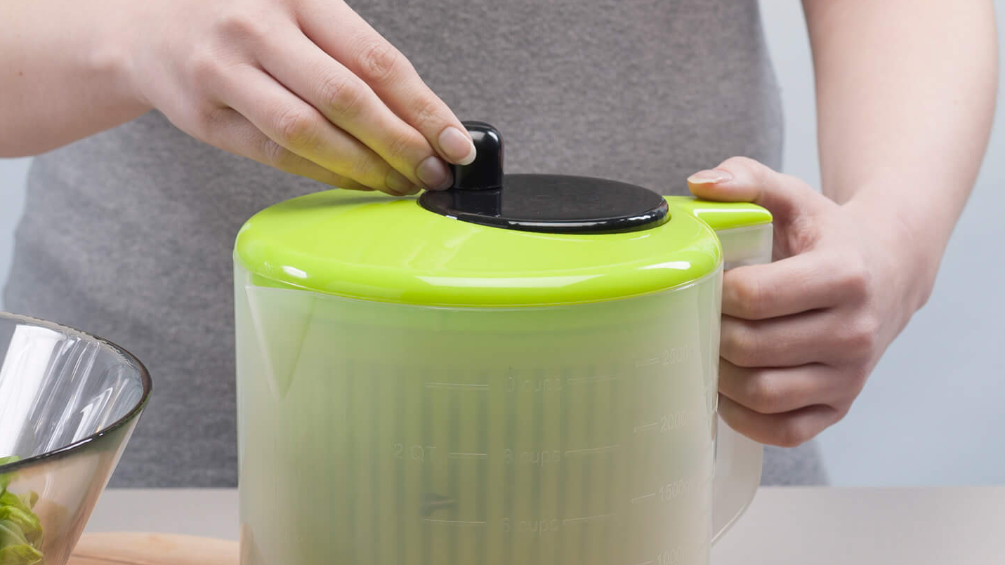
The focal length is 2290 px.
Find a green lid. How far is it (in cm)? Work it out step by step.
Location: (471, 253)
Endpoints: (235, 248), (766, 219)
Apparent size = √((766 - 235)² + (248 - 219)²) = 532 px
True size ≈ 17.7 cm
Distance = focal length · true size / apparent size = 2290 · 17.7 / 532 = 76.2 cm
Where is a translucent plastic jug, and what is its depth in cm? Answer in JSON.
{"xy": [484, 442], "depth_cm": 75.9}
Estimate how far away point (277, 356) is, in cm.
78.6
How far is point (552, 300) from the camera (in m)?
0.74
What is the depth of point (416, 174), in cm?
81.9
